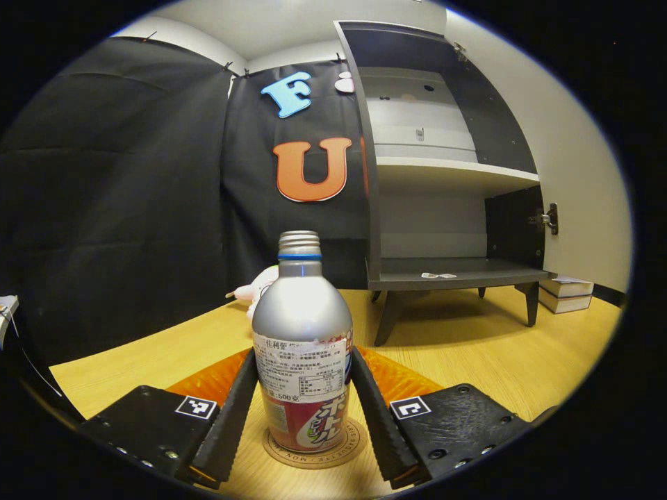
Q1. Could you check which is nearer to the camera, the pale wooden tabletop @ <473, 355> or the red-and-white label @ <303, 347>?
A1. the red-and-white label

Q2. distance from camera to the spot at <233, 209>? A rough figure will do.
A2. about 0.80 meters

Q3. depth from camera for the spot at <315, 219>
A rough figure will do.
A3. about 0.76 meters

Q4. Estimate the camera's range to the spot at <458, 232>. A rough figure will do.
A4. about 0.53 meters

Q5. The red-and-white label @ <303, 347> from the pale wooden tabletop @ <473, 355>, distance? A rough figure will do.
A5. about 0.33 meters

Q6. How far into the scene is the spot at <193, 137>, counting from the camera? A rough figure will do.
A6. about 0.65 meters

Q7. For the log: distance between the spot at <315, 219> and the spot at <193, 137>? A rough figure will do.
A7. about 0.64 meters

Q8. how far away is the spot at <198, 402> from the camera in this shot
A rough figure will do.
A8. about 0.06 meters

